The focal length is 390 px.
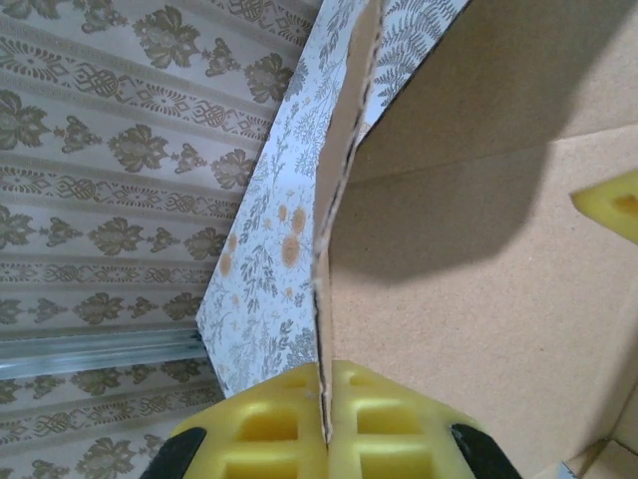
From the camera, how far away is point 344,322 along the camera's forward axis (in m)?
0.098

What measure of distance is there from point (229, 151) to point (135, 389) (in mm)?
418

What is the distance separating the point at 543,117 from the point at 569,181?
2.7 centimetres

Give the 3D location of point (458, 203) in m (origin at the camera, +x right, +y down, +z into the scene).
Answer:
(0.034, -0.009, 0.097)

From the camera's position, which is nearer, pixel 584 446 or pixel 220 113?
pixel 584 446

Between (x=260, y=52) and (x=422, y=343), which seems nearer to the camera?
(x=422, y=343)

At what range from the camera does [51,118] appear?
0.434 metres

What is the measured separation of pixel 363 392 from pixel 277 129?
50.8 centimetres

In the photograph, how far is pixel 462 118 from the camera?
84 mm

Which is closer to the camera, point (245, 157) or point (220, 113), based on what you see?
point (220, 113)

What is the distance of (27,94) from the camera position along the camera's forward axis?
0.411m

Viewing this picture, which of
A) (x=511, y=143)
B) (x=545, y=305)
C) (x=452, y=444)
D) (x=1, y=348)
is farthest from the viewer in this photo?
(x=1, y=348)

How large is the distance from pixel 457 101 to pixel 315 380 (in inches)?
2.59

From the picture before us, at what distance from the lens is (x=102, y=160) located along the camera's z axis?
0.488 metres

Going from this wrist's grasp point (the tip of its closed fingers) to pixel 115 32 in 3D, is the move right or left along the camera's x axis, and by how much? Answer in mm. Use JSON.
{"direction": "left", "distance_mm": 226}

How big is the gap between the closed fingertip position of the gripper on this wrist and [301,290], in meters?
0.379

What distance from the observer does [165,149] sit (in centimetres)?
51.9

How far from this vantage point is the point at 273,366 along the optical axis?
50.7cm

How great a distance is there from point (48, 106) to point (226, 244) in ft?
0.986

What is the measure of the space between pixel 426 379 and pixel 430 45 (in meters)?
0.324

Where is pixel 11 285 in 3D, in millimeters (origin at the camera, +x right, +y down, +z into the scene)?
(-425, 63, 526)

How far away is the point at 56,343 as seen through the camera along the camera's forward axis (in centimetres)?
60.3

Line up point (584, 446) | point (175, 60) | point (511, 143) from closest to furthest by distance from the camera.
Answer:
point (511, 143) → point (584, 446) → point (175, 60)

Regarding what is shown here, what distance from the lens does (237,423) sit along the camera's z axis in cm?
6.6

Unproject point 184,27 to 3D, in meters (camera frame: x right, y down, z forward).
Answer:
(-0.159, -0.245, 0.444)

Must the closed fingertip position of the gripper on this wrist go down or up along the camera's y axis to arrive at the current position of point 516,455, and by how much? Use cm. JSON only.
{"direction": "down", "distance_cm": 6.9}

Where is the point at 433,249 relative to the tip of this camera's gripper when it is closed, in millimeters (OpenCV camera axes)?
(27, -32, 7)
